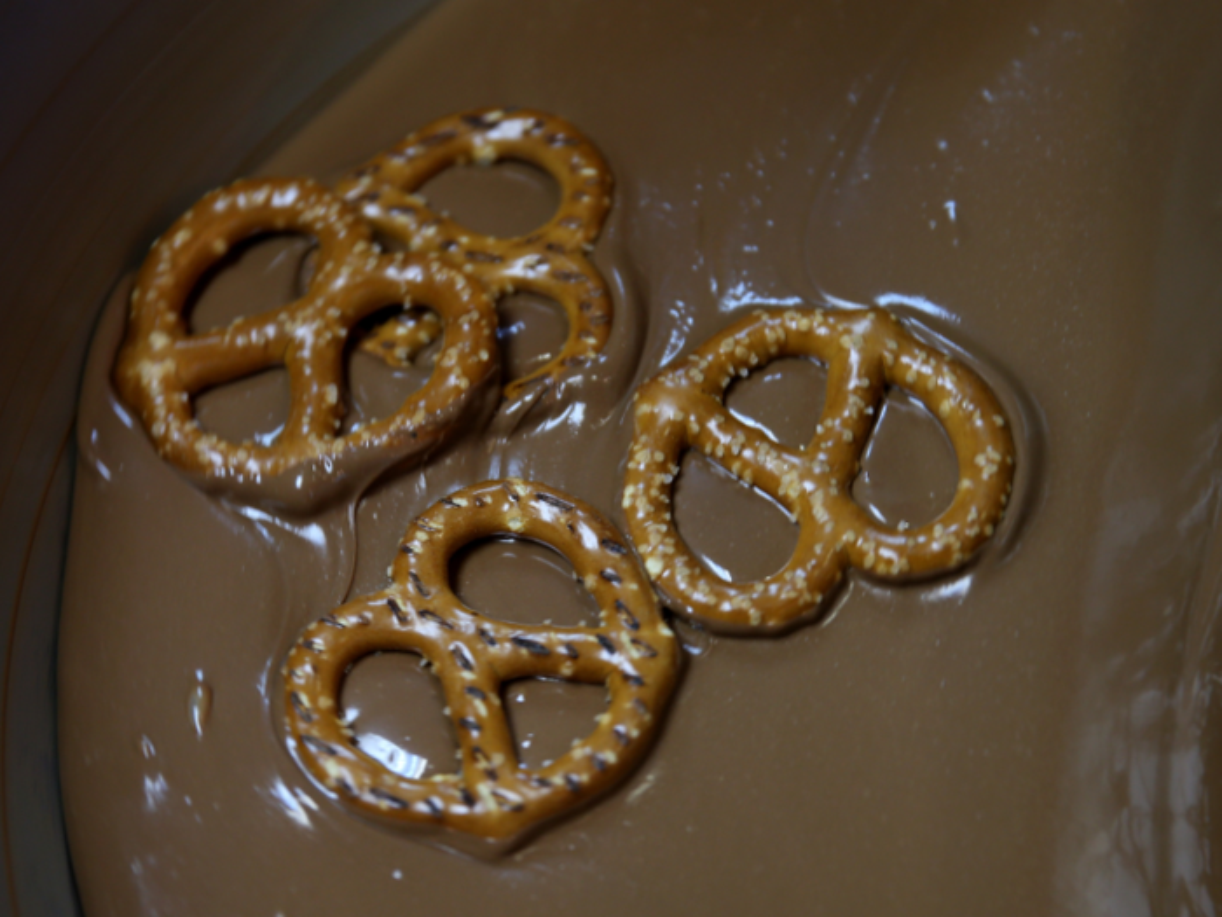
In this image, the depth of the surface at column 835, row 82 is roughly 22.7 centimeters.
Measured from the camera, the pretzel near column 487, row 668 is 19.2 centimeters away.
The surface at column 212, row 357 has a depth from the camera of 20.7 centimeters.
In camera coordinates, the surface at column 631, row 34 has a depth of 23.1 centimeters.
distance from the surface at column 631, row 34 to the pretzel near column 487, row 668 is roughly 9.6 centimeters
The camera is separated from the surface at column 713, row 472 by 20.6 centimeters.
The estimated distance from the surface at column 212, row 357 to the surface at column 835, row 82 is 9.4 centimeters.
